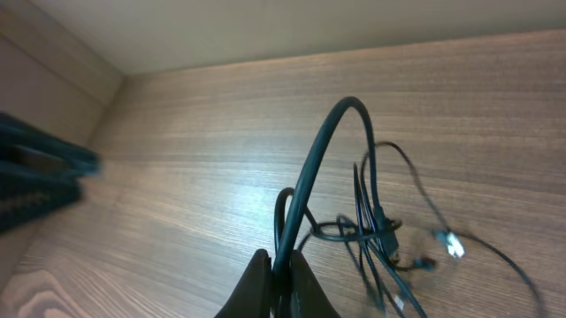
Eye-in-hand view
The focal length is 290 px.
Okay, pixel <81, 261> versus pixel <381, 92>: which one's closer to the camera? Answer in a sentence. When pixel <81, 261> and pixel <381, 92> are compared by distance to the camera, the closer is pixel <381, 92>.
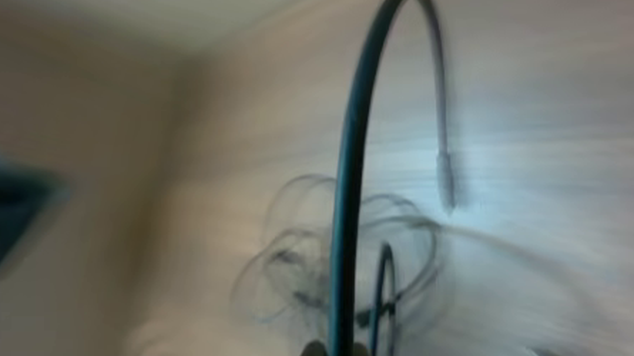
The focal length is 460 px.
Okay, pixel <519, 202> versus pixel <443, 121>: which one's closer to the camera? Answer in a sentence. When pixel <519, 202> and pixel <443, 121> are compared by distance to the camera, the closer is pixel <519, 202>.
